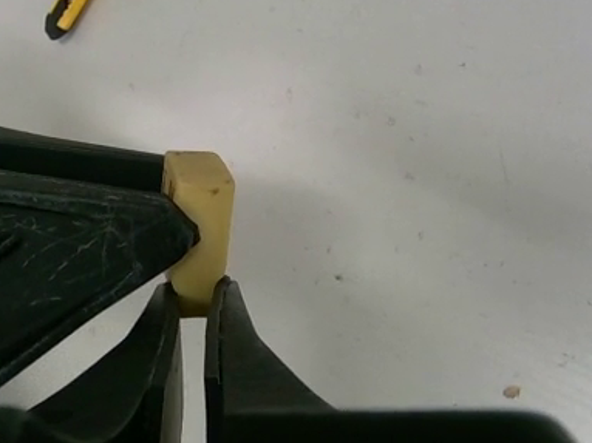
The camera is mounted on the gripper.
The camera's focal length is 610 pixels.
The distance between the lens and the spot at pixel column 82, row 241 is 12.2 centimetres.
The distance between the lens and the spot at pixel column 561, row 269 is 19.4 centimetres.
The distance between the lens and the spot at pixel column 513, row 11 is 19.0 centimetres.
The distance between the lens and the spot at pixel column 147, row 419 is 7.1 centimetres.
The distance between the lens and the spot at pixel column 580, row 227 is 19.0 centimetres.
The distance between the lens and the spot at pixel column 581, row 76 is 18.3 centimetres.
